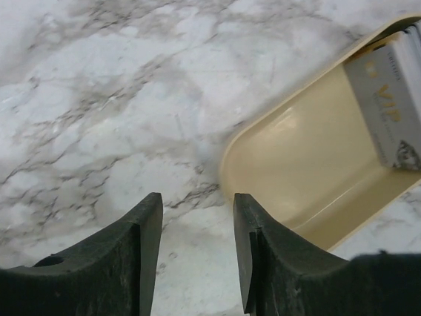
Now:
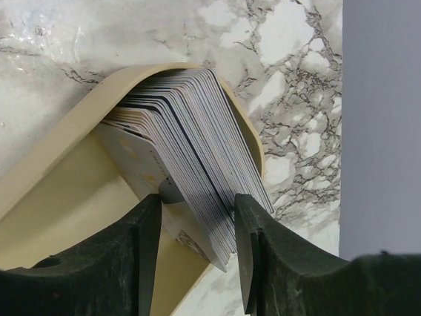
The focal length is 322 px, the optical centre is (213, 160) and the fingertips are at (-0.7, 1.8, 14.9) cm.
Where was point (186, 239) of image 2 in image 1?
[404, 151]
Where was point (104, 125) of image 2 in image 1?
[355, 59]
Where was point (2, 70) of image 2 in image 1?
[313, 26]
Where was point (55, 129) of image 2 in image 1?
[328, 63]
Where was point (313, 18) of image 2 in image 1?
out of view
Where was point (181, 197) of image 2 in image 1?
[408, 93]
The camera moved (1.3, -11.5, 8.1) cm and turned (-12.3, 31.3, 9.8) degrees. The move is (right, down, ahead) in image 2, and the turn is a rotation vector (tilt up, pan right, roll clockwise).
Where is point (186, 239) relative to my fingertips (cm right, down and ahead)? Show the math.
In image 1: (404, 151)
Lens distortion: small
Corrected for the turn = (404, 151) rotated by (12.3, -31.3, -9.8) degrees = (203, 70)
Shift in y = 70 - 239 = -169 px
Pixels from centre = 70 - 160 = -90 px
Depth = (focal length * move down - pixels from centre * move ahead) / shift = (322 * (-11.5) - (-90) * 8.1) / (-169) = (-3703 - (-729)) / (-169) = -2974 / (-169) = 17.6 cm
Right of the camera = (x - centre x) * depth / focal length = (186 - 213) * 17.6 / 322 = -1.5 cm
Down from the camera = (y - centre y) * depth / focal length = (239 - 160) * 17.6 / 322 = 4.3 cm
Offset = (right, down, depth) - fingertips = (-1.5, 4.3, 17.6) - (-0.7, 1.8, 14.9) = (-0.8, 2.5, 2.7) cm
Would the fingertips close on that exact spot? no
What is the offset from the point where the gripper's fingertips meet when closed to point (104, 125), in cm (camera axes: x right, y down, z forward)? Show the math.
In image 1: (355, 59)
Lens distortion: small
Corrected for the turn = (355, 59) rotated by (12.3, -31.3, -9.8) degrees = (149, -23)
Shift in y = -23 - 125 = -148 px
Pixels from centre = -23 - 160 = -183 px
Depth = (focal length * move down - pixels from centre * move ahead) / shift = (322 * (-11.5) - (-183) * 8.1) / (-148) = (-3703 - (-1482.3)) / (-148) = -2220.7 / (-148) = 15.0 cm
Right of the camera = (x - centre x) * depth / focal length = (104 - 213) * 15.0 / 322 = -5.1 cm
Down from the camera = (y - centre y) * depth / focal length = (125 - 160) * 15.0 / 322 = -1.6 cm
Offset = (right, down, depth) - fingertips = (-5.1, -1.6, 15.0) - (-0.7, 1.8, 14.9) = (-4.4, -3.4, 0.1) cm
Would the fingertips close on that exact spot? no
